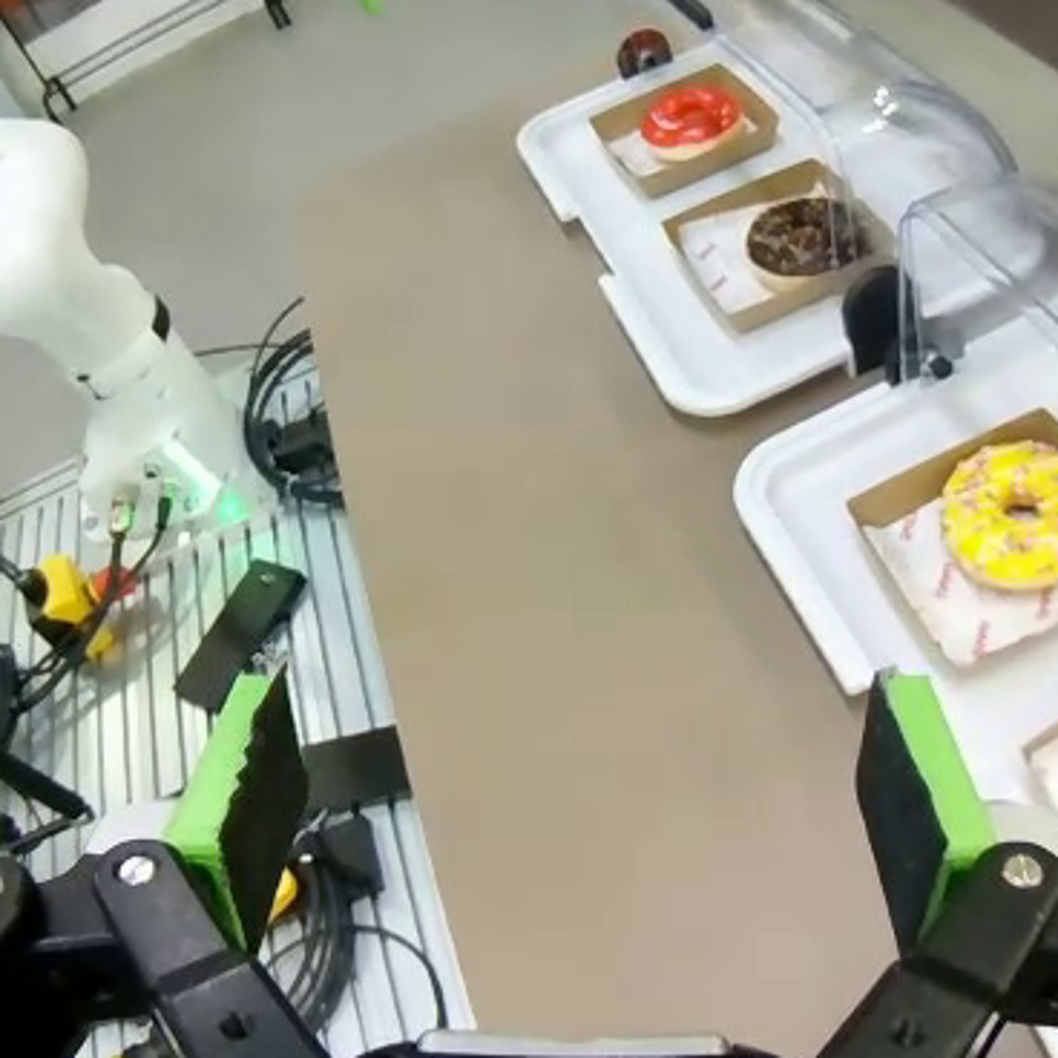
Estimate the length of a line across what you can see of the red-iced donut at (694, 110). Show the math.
True size ≈ 8.8 cm
Opposite edges: (643, 123), (740, 107)
Size in the image = √((740 - 643)² + (123 - 107)²) = 98 px
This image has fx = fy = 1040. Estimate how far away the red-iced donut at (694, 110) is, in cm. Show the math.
Distance = focal length × true size / size in the image = 1040 × 8.8 / 98 = 93.4 cm
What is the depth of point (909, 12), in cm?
257.4
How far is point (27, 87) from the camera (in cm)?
390.1
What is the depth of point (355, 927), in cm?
68.5
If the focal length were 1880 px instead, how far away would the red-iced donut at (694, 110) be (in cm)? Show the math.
Distance = focal length × true size / size in the image = 1880 × 8.8 / 98 = 168.8 cm
